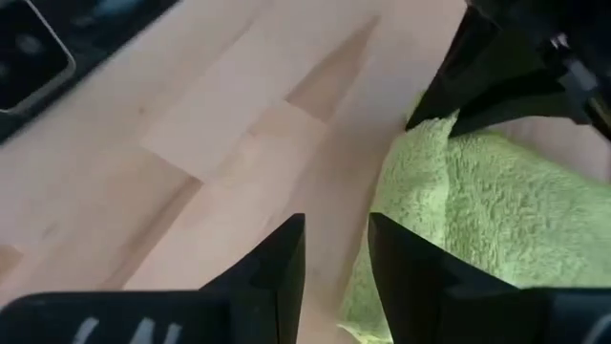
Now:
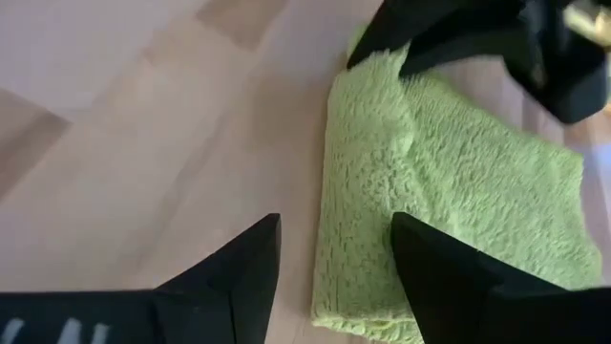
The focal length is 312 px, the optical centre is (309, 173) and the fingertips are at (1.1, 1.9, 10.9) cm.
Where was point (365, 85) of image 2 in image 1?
[408, 146]
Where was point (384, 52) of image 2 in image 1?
[432, 120]
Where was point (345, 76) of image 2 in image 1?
[401, 138]
